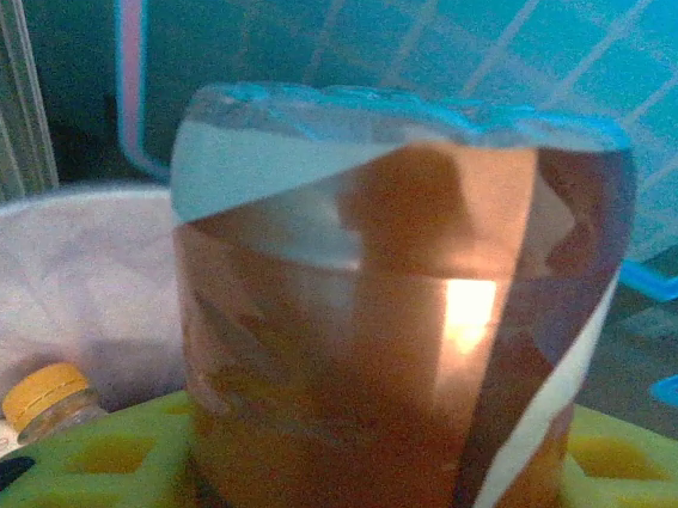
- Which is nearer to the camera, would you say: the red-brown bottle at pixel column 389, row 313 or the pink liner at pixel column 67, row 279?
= red-brown bottle
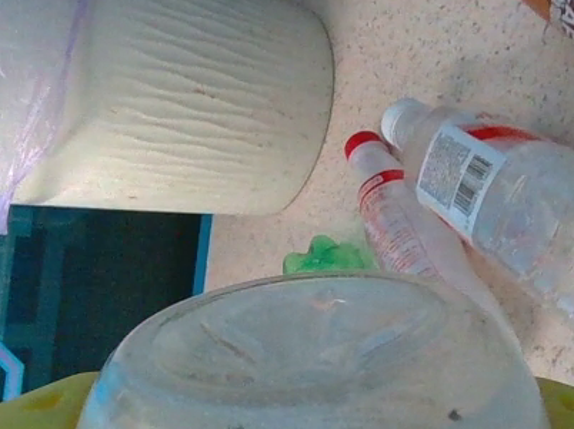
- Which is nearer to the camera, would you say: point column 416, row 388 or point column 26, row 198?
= point column 416, row 388
